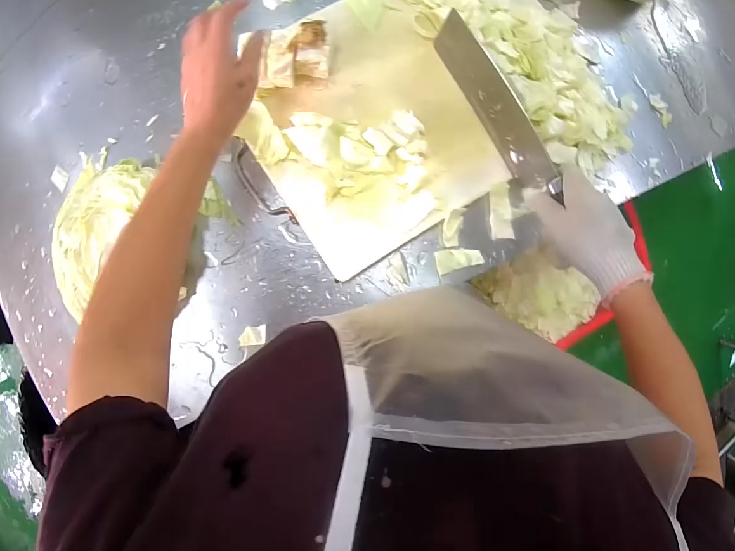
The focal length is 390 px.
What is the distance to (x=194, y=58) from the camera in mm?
278

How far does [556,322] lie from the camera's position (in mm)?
971

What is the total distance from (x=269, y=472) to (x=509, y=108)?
0.38 m

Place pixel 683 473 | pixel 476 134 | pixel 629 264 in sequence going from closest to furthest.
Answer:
1. pixel 683 473
2. pixel 629 264
3. pixel 476 134

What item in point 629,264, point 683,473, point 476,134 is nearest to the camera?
point 683,473

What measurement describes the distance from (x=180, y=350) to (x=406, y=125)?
0.39 m

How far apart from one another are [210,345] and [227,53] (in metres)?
0.34

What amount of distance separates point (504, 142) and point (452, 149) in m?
0.06

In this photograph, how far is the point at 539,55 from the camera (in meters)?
0.39

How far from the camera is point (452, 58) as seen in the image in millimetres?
394

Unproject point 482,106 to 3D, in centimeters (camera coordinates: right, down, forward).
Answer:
(12.6, -19.5, 39.7)

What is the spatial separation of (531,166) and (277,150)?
27.6 cm

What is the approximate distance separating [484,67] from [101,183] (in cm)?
45.9

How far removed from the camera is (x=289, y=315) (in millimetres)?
452

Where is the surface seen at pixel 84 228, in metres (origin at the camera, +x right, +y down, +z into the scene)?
(-0.357, -0.074, 0.398)

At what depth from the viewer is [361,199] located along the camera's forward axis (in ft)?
1.39

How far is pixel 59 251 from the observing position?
0.40 m

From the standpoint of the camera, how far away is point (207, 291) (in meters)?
0.45

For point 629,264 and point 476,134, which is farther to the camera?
point 476,134

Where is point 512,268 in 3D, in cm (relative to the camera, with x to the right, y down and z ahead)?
(37.5, -2.6, 96.3)

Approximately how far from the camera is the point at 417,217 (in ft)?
1.41
